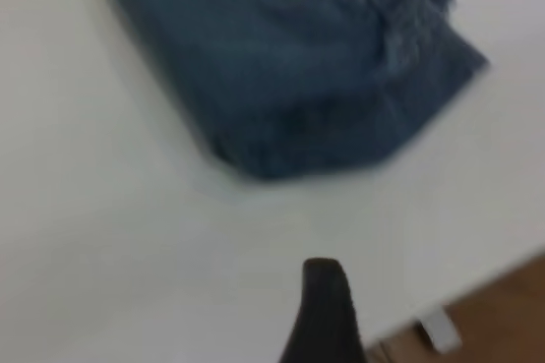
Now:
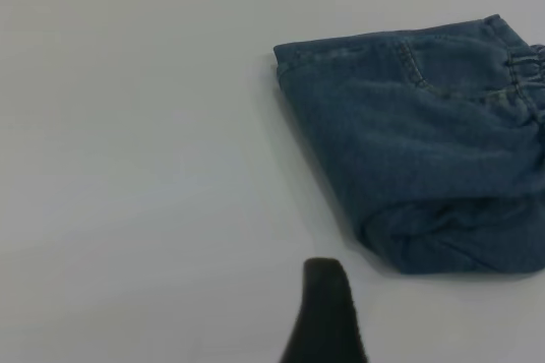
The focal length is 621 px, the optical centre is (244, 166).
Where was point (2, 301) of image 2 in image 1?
out of view
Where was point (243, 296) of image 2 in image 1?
[101, 229]
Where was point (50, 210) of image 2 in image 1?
out of view
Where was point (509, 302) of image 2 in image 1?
[363, 194]
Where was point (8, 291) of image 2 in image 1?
out of view
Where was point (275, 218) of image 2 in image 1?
[126, 142]
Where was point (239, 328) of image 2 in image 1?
[101, 264]
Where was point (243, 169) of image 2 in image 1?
[84, 92]
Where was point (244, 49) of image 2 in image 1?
out of view
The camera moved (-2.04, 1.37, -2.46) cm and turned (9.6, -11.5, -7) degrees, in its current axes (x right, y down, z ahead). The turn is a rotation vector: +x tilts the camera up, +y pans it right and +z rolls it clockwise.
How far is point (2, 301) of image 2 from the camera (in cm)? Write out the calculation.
In image 1: out of view, so can't triangulate
Depth ~ 44.6 cm
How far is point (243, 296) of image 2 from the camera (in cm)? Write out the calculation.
In image 1: (101, 229)
Lens distortion: small
With the camera's turn undone = (101, 229) rotated by (-9.6, 11.5, 7) degrees = (213, 323)
Shift in x = 213 - 243 = -30 px
Pixels from centre = 213 - 244 = -31 px
Depth = (focal length * move right - pixels from centre * move ahead) / shift = (621 * (-2.04) - (-31) * (-2.46)) / (-30) = (-1266.84 - 76.26) / (-30) = -1343.1 / (-30) = 44.8 cm
